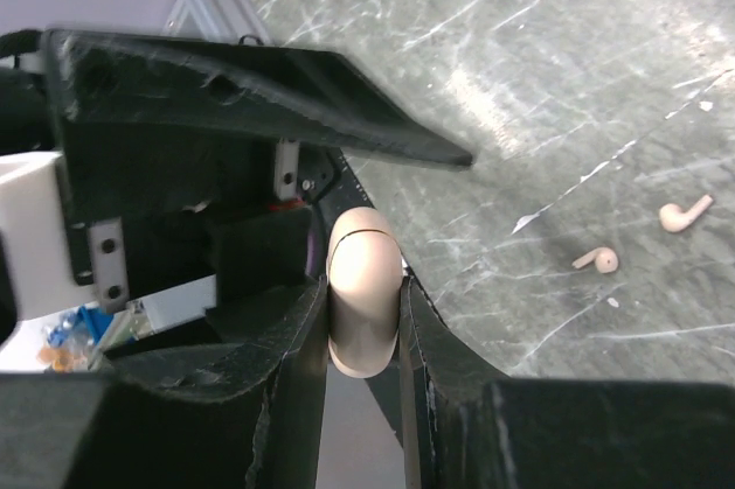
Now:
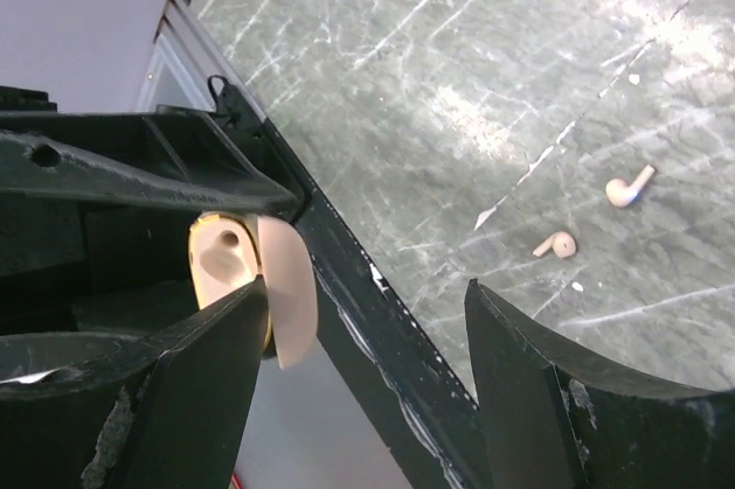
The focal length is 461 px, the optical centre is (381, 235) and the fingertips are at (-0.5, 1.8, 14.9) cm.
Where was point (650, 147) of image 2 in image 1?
[711, 177]
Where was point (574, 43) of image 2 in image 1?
[647, 60]
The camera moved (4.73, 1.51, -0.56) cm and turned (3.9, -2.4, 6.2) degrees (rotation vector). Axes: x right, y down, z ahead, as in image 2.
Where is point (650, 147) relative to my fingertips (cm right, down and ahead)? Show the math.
In image 1: (711, 177)
Lens distortion: small
With the camera's turn undone = (711, 177) rotated by (-3.9, 2.4, -6.2) degrees = (731, 170)
Parallax in x = 731 - 650 = 81 px
Pixels from centre = 731 - 381 = 350 px
Depth = (focal length * move right - pixels from centre * move ahead) / parallax = (461 * 4.73 - 350 * (-0.56)) / 81 = (2180.53 - (-196)) / 81 = 2376.53 / 81 = 29.3 cm
Right of the camera: about 17.3 cm
Down from the camera: about -5.7 cm
Offset = (right, down, depth) - fingertips = (17.3, -5.7, 29.3) - (-0.5, 1.8, 14.9) = (17.8, -7.5, 14.4) cm
Between the fingers? no
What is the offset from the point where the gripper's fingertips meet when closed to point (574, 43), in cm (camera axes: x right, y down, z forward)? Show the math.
In image 1: (647, 60)
Lens distortion: small
With the camera's turn undone = (647, 60) rotated by (-3.9, 2.4, -6.2) degrees = (647, 63)
Parallax in x = 647 - 574 = 73 px
Pixels from centre = 647 - 381 = 266 px
Depth = (focal length * move right - pixels from centre * move ahead) / parallax = (461 * 4.73 - 266 * (-0.56)) / 73 = (2180.53 - (-148.96)) / 73 = 2329.49 / 73 = 31.9 cm
Right of the camera: about 13.5 cm
Down from the camera: about -13.4 cm
Offset = (right, down, depth) - fingertips = (13.5, -13.4, 31.9) - (-0.5, 1.8, 14.9) = (14.0, -15.2, 17.0) cm
Between the fingers? no
